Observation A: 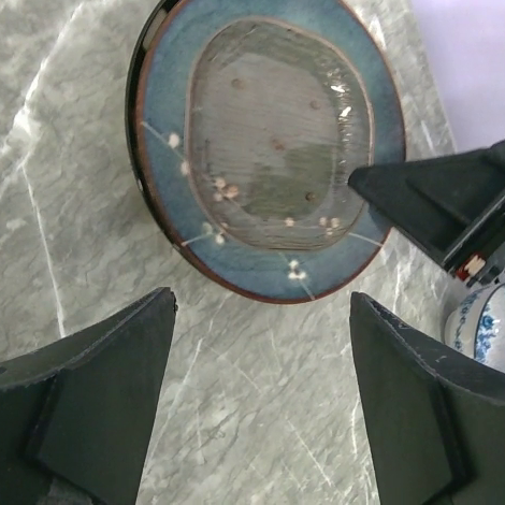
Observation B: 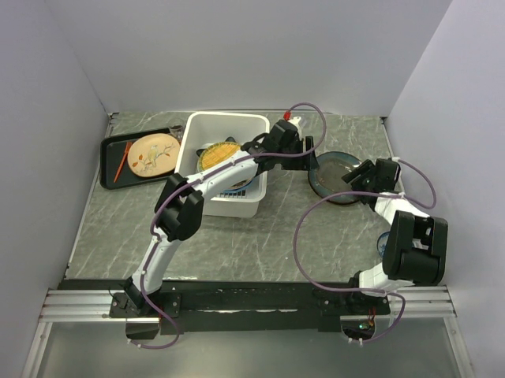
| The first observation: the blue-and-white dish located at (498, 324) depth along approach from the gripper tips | 6.1 in. |
